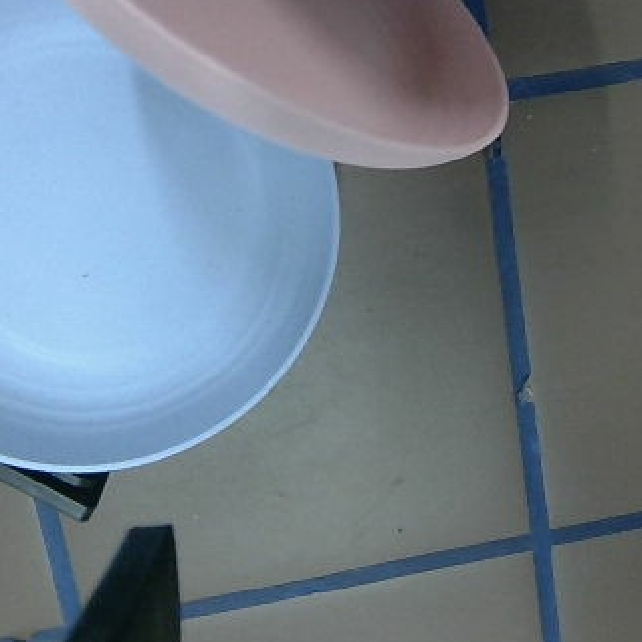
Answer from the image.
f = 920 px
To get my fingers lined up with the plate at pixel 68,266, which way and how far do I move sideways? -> 14.7 cm left.
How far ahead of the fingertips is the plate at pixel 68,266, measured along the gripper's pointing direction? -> 23.3 cm.
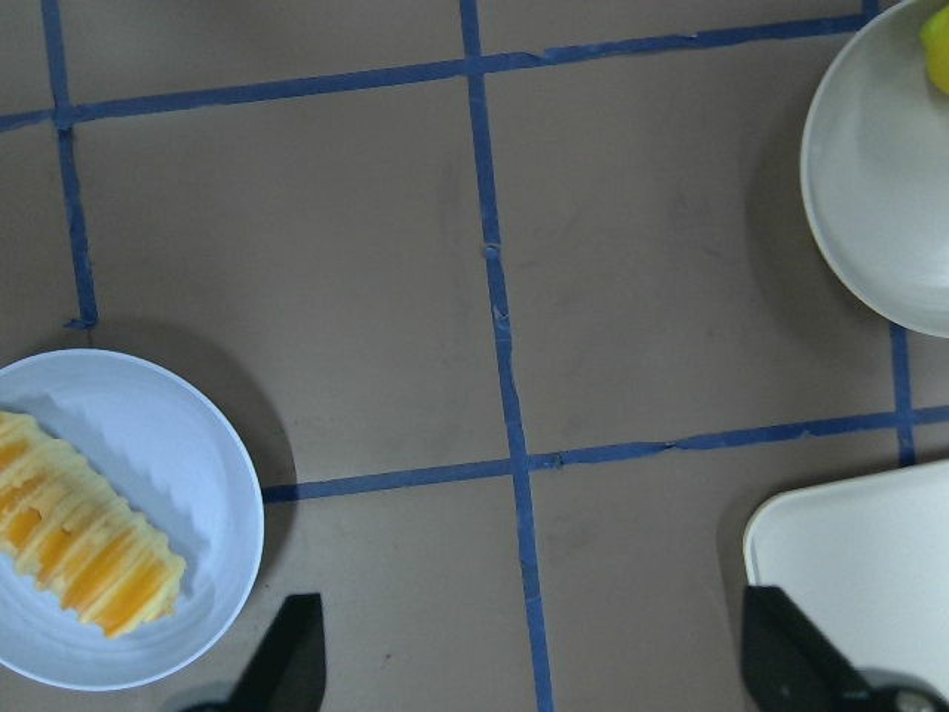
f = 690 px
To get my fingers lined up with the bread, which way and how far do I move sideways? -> 23.5 cm left.
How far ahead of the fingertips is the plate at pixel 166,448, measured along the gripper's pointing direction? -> 25.4 cm.
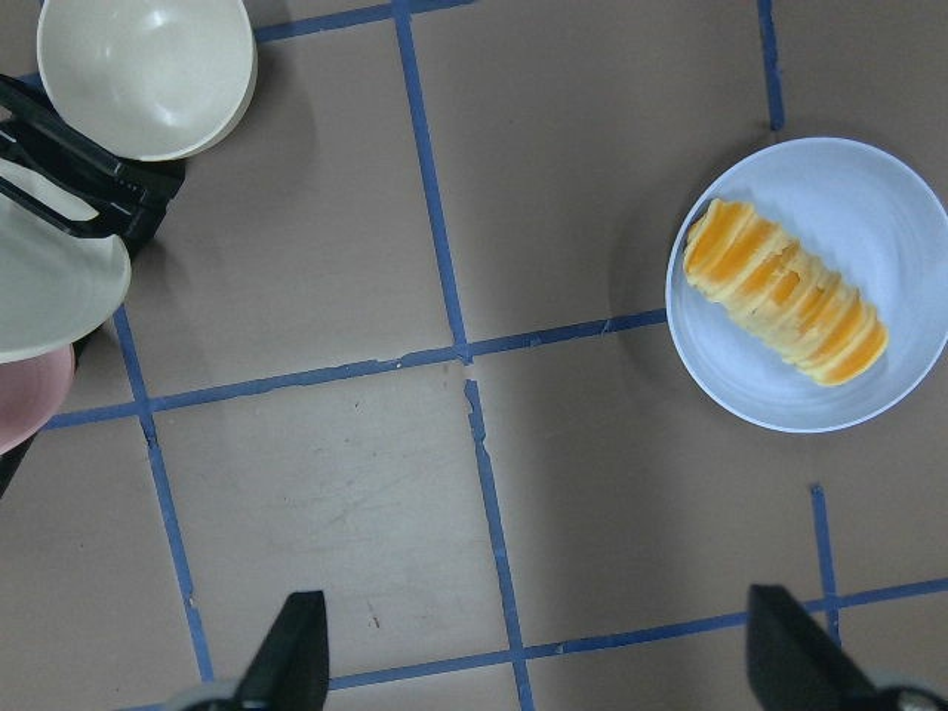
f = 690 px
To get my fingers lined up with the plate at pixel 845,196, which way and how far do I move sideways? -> 24.0 cm right.
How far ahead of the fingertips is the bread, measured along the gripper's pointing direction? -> 29.7 cm.
